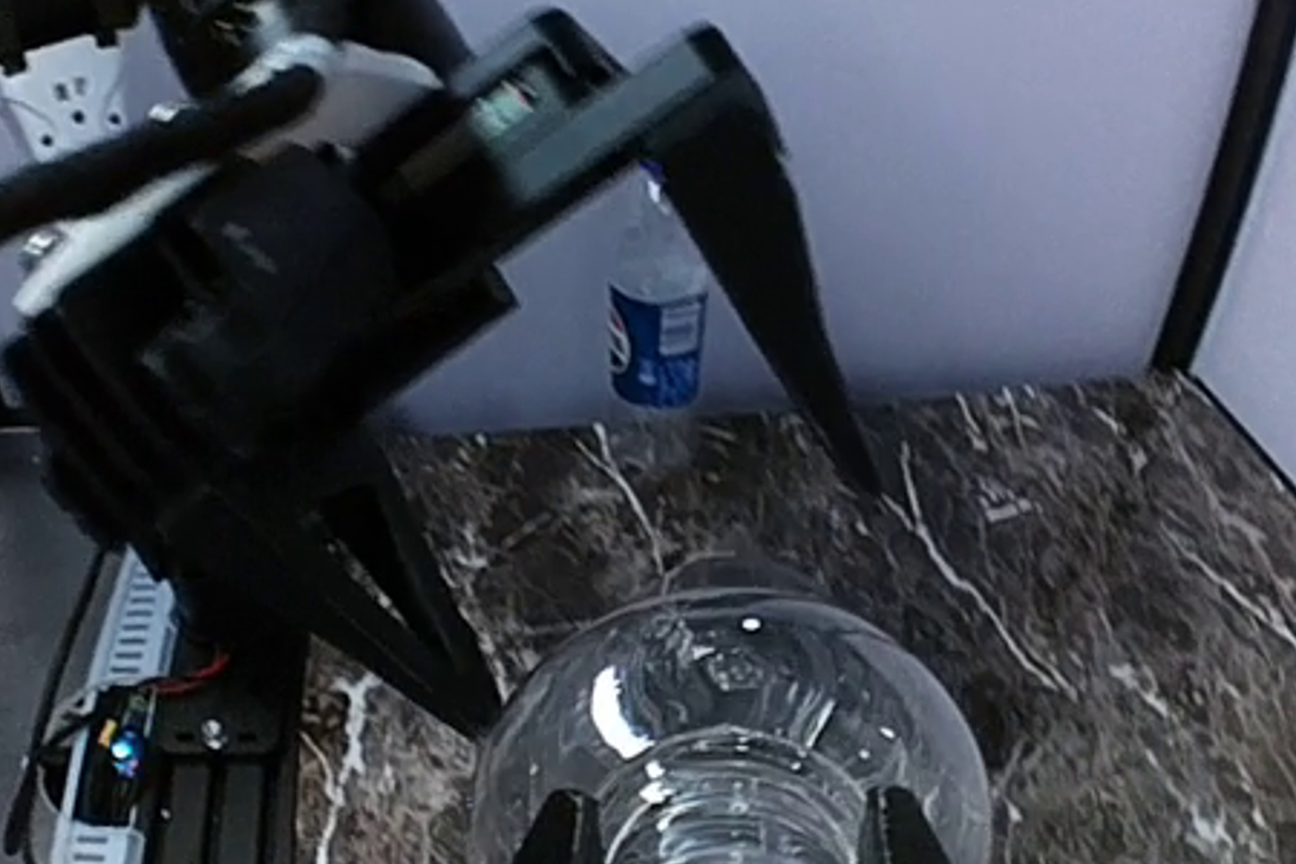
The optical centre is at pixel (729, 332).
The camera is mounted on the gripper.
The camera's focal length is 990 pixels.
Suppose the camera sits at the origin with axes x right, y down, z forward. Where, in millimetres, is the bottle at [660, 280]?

(-39, -31, 575)

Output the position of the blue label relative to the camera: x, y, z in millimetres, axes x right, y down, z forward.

(-44, 3, 590)

